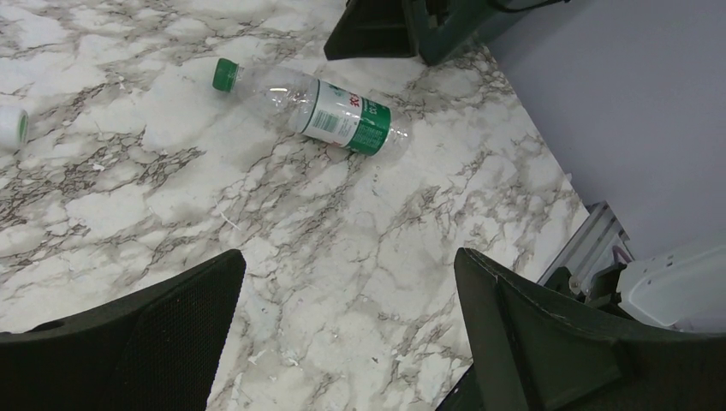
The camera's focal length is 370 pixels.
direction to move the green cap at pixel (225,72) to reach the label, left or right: right
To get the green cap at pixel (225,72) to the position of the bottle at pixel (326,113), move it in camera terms 3.9 in right, 1.3 in down and 1.1 in forward.
